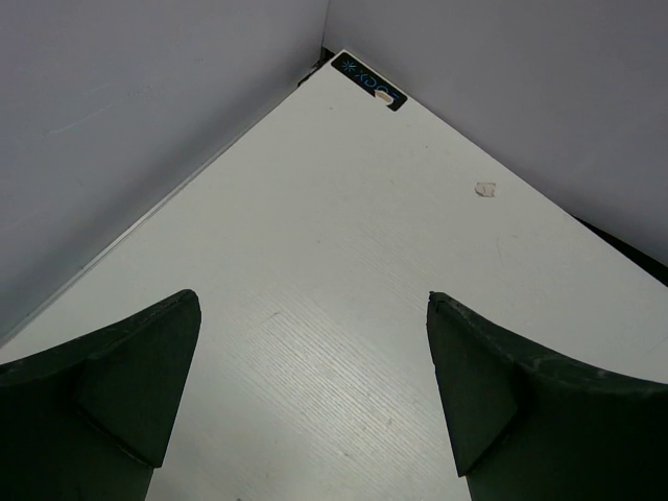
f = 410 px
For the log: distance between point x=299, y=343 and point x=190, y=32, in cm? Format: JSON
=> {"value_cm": 30.5}
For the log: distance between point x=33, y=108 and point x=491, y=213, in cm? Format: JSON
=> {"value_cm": 46.9}
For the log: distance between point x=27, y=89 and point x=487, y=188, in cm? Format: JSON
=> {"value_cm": 47.7}
